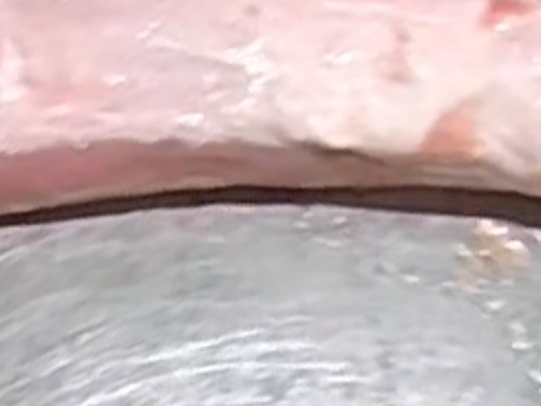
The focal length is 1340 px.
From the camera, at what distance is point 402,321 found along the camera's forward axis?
66.3cm

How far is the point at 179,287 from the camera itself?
65.7 centimetres

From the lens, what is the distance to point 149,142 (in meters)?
0.640

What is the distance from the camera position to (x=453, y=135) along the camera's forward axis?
653mm

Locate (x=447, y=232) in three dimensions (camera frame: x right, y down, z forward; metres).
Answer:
(0.090, 0.015, 0.693)

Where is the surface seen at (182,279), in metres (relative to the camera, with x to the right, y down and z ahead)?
(-0.043, 0.037, 0.659)

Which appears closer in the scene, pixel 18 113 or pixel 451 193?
pixel 18 113

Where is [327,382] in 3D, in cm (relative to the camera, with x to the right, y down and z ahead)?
(2.7, 8.6, 64.1)

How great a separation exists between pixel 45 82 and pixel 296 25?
0.415 feet

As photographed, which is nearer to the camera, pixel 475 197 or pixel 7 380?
pixel 7 380

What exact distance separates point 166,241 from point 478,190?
163 millimetres

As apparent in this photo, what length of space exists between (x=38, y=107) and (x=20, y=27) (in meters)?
0.043

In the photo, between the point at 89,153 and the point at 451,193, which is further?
the point at 451,193

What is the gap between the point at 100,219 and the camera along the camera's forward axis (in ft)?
2.208

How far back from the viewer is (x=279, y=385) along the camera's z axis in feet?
2.090

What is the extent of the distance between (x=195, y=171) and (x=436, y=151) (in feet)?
0.383

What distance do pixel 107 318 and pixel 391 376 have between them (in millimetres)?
140

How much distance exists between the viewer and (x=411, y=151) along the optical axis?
65.3 cm

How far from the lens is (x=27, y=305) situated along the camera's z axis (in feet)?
2.119

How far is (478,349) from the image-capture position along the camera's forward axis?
662mm

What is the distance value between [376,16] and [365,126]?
0.194 ft
